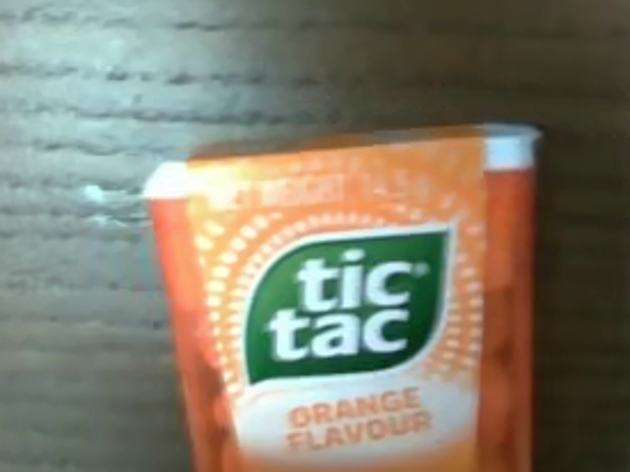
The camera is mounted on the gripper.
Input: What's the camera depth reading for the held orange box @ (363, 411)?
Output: 0.075 m, roughly.
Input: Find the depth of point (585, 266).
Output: Roughly 0.086 m.
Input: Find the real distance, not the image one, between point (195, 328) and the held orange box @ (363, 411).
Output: approx 0.019 m
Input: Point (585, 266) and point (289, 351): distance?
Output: 0.037 m or so.
